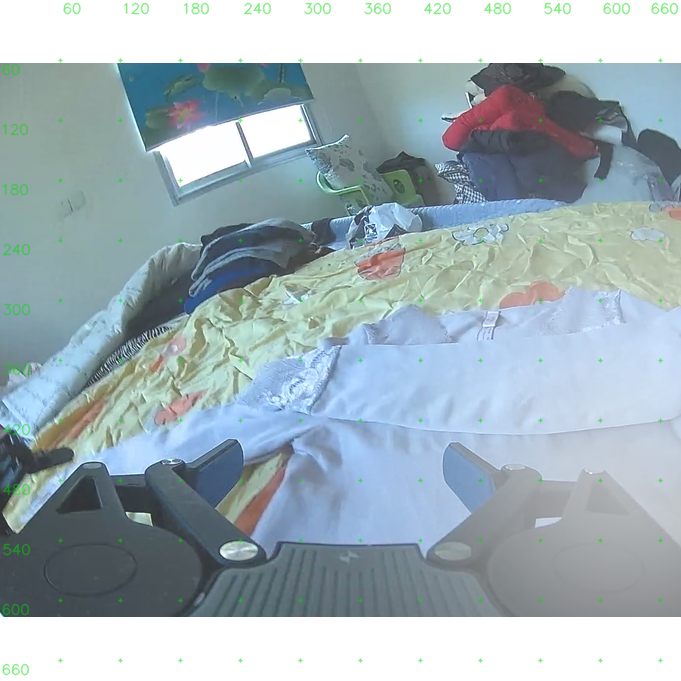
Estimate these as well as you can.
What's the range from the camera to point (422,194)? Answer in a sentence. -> The distance from the camera to point (422,194) is 2.336 metres.
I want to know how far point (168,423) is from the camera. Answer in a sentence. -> Looking through the camera, point (168,423) is about 0.385 metres away.
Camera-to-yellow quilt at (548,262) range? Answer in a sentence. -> Relative to the camera, the yellow quilt at (548,262) sits at a depth of 0.401 metres.
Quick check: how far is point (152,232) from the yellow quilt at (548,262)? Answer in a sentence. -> The segment joining point (152,232) and the yellow quilt at (548,262) has a length of 2.043 metres.
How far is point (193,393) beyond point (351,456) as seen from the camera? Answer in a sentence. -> The range offset of point (193,393) beyond point (351,456) is 0.181 metres.
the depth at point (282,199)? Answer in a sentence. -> The photo places point (282,199) at a depth of 2.254 metres.
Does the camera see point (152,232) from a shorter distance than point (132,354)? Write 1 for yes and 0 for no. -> 0
